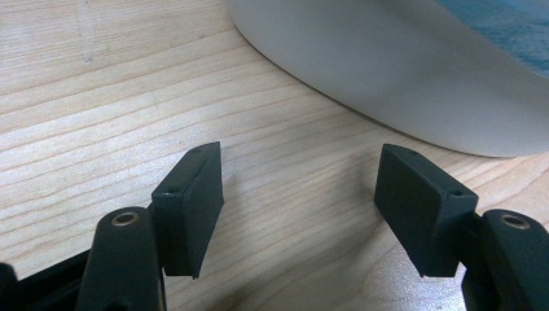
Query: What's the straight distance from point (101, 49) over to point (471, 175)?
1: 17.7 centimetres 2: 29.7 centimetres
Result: 1: 17.7 centimetres
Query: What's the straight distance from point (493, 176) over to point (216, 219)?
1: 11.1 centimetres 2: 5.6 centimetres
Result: 1: 11.1 centimetres
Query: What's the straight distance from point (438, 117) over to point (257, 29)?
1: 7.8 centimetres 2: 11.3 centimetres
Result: 1: 7.8 centimetres
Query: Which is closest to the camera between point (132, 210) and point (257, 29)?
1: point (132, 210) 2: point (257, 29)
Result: 1: point (132, 210)
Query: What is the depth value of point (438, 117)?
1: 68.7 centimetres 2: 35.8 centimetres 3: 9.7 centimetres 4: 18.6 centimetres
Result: 3: 9.7 centimetres
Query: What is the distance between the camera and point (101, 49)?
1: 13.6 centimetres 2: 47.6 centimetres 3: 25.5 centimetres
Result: 1: 13.6 centimetres
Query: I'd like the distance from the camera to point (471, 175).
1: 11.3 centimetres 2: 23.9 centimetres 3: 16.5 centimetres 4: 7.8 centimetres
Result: 1: 11.3 centimetres
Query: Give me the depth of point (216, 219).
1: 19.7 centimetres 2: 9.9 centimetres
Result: 2: 9.9 centimetres
